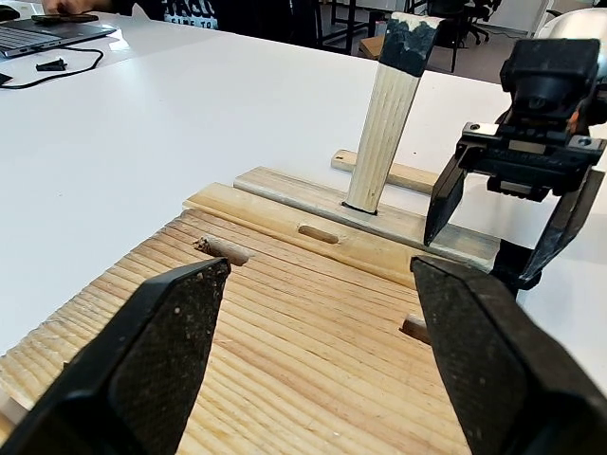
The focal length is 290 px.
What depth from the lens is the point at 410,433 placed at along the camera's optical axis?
13.0cm

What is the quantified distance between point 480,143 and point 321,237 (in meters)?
0.136

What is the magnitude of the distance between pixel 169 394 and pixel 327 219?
187 millimetres

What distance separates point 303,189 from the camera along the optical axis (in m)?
0.268

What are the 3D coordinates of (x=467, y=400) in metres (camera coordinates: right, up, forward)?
(0.035, -0.034, 0.064)

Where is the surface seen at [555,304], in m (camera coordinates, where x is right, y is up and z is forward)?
(0.179, -0.043, 0.210)

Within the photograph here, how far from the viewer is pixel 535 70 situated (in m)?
0.165

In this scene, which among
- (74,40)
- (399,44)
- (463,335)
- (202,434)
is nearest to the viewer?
(463,335)

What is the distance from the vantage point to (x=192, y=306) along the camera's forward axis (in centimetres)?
7.5

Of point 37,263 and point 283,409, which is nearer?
point 283,409

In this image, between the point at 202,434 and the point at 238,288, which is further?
the point at 238,288

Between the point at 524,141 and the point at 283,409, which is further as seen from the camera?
the point at 524,141

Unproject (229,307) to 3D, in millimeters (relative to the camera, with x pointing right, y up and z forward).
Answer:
(-49, -37, 170)

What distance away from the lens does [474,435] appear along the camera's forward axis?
2.45 inches

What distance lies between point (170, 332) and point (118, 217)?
0.246m

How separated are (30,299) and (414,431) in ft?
0.829

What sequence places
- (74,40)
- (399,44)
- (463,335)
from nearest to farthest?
(463,335), (399,44), (74,40)

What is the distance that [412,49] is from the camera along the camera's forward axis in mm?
176

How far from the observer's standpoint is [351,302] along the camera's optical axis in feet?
0.585

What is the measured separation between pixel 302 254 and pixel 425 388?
0.111m

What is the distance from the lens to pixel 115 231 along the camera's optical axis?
247mm

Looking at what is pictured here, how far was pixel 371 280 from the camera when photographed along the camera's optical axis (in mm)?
193

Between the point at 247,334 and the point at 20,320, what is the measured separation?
0.509 ft
